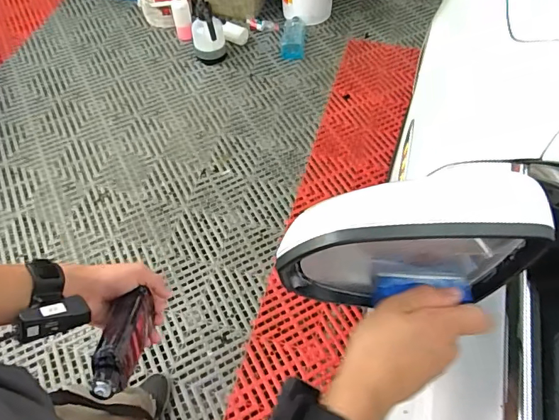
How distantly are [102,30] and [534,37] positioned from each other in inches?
75.83

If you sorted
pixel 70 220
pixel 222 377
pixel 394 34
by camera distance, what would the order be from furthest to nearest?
pixel 394 34
pixel 70 220
pixel 222 377

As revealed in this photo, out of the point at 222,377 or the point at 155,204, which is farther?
the point at 155,204

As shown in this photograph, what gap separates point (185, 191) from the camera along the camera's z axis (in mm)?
1710

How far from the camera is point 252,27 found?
219.3cm

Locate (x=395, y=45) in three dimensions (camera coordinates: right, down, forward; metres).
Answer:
(0.563, -0.798, 2.164)

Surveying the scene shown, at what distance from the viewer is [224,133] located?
1871 millimetres

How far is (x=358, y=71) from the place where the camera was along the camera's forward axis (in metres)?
2.060

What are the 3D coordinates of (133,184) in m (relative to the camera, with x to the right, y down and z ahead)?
(-0.569, -0.098, 1.730)

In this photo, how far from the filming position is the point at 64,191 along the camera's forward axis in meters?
1.707

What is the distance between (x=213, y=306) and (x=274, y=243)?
303 millimetres

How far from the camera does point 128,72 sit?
6.855ft

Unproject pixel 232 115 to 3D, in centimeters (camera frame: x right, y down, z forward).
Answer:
(-20.3, -40.7, 191.6)

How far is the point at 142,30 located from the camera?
2222 mm

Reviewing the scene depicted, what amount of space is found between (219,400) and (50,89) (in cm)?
156.6

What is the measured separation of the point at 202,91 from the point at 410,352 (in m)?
1.801

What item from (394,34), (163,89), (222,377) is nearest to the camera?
(222,377)

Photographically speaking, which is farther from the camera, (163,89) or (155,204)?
(163,89)

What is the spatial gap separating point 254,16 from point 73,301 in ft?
6.600

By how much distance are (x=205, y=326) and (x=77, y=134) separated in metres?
1.031

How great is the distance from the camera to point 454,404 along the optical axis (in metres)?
0.532

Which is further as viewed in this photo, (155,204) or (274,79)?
(274,79)

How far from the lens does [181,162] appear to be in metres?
1.775
